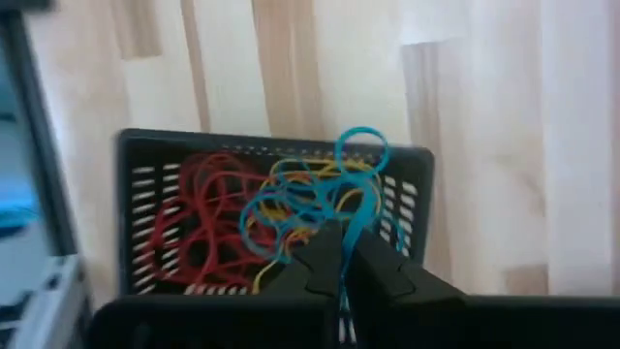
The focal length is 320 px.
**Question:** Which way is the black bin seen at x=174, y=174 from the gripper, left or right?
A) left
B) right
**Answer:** A

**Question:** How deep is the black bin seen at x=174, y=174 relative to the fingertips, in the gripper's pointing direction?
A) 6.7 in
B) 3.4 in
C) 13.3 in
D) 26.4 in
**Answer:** B

